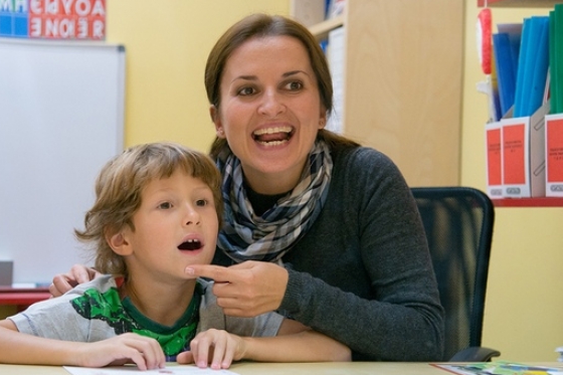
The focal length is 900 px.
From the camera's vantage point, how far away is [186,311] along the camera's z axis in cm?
156

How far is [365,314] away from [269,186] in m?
0.41

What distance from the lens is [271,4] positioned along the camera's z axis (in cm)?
404

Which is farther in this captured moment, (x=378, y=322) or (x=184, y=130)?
(x=184, y=130)

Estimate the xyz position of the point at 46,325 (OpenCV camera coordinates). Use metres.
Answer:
(-0.37, 0.21, 1.39)

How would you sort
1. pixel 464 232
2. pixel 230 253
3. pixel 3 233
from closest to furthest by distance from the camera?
pixel 230 253 → pixel 464 232 → pixel 3 233

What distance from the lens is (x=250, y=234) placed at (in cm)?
173

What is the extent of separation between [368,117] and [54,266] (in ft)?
5.11

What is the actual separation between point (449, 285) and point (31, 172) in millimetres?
2223

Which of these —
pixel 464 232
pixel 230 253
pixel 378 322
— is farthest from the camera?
pixel 464 232

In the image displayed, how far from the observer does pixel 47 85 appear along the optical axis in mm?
3748

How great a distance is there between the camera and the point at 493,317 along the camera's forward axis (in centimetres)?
279

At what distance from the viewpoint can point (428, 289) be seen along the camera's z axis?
1.57 m

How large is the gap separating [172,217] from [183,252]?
0.06 meters

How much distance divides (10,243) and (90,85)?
74 centimetres

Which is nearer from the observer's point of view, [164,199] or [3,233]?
[164,199]

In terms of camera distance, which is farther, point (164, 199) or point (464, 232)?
point (464, 232)

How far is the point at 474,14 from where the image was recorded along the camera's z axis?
2.93 metres

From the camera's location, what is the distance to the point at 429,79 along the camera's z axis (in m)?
2.98

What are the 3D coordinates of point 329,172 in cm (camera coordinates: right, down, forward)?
(9, -3, 172)

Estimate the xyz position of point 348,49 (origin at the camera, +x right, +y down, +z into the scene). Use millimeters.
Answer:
(220, -454, 2958)

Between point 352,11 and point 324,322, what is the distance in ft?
5.77

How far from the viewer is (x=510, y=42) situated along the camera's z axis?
2.14 m
